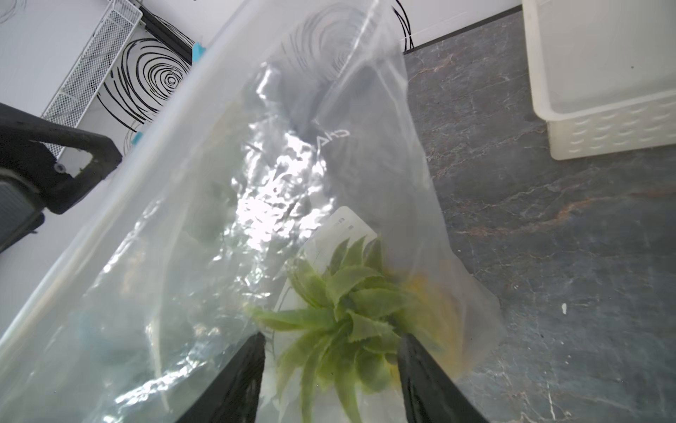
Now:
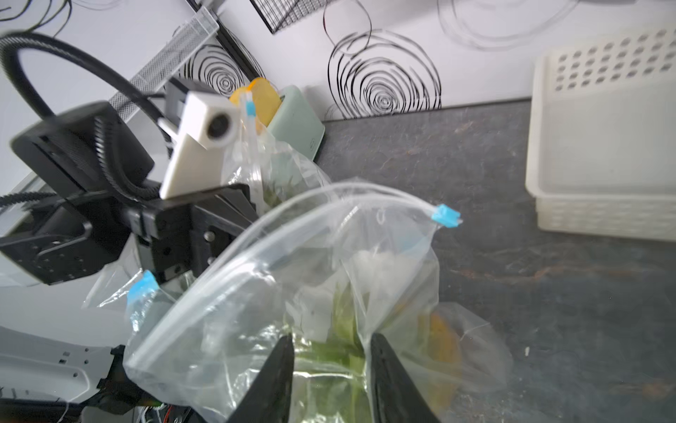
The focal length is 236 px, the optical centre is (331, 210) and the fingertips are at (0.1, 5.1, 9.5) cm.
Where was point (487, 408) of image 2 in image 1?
[529, 384]
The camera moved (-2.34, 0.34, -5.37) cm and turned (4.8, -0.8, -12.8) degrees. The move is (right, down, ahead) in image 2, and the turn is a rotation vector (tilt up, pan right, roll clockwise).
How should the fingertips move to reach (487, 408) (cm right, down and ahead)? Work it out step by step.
Same point in image 1: (529, 384)
Lens distortion: small
Without the rotation = (529, 384) rotated by (-4.8, 0.8, 12.8) degrees = (501, 464)
Shift in y = 464 - 408 = 56 px
Pixels from centre = 464 - 210 = 254 px
Depth = (focal length * move down - pixels from centre * move ahead) / shift = (236 * 0.34 - 254 * (-5.37)) / 56 = (80.24 - (-1363.98)) / 56 = 1444.22 / 56 = 25.8 cm
Right of the camera ≈ 17.2 cm
Down from the camera ≈ 20.3 cm
Offset = (right, down, depth) - fingertips = (17.2, 20.3, 25.8) - (0.1, 5.1, 9.5) = (17.1, 15.2, 16.3) cm
Would the fingertips close on that exact spot? no
